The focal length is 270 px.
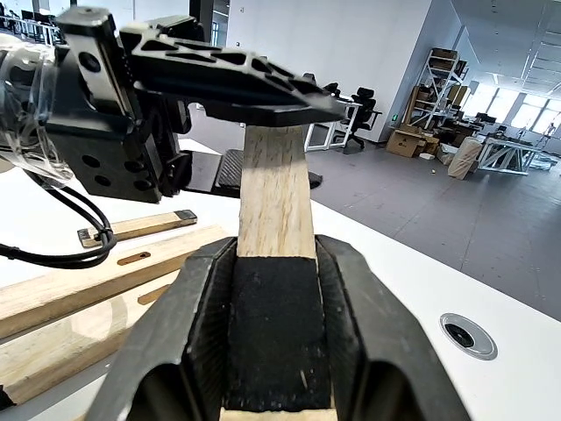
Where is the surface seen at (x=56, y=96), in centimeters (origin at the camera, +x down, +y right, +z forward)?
(-5.2, -8.8, 10.5)

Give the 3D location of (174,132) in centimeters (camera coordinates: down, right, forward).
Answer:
(-5.3, -5.8, 15.0)

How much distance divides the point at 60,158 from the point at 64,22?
0.207 ft

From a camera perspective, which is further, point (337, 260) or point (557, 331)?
point (557, 331)

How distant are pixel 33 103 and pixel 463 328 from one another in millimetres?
405

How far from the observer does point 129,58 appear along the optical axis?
9.9 centimetres

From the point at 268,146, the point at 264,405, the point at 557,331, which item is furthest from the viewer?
the point at 557,331

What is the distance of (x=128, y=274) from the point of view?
0.243m

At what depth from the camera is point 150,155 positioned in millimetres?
122

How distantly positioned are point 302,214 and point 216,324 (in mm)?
50

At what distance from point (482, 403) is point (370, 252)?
21.4 cm

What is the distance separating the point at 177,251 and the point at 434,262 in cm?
37.2

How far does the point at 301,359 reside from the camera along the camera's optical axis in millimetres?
70

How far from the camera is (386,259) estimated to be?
0.395m

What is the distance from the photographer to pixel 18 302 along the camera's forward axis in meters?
0.196

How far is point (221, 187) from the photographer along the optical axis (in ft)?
0.513

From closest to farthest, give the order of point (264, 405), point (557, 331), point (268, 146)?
1. point (264, 405)
2. point (268, 146)
3. point (557, 331)

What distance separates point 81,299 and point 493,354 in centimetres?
39.6

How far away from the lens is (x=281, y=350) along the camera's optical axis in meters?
0.071

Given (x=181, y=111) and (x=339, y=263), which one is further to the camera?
(x=181, y=111)

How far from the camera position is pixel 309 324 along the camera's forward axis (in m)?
0.075

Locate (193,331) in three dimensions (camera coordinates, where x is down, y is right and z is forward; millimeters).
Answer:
(22, -18, 57)

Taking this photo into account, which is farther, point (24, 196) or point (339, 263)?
point (24, 196)
